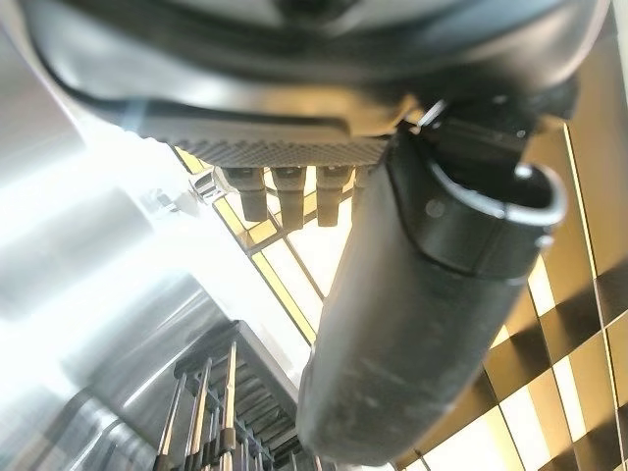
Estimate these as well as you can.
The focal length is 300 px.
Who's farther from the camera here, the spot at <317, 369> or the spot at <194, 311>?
spot at <194, 311>
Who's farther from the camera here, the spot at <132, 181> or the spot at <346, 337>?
spot at <132, 181>
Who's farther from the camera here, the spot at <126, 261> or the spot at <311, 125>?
spot at <126, 261>
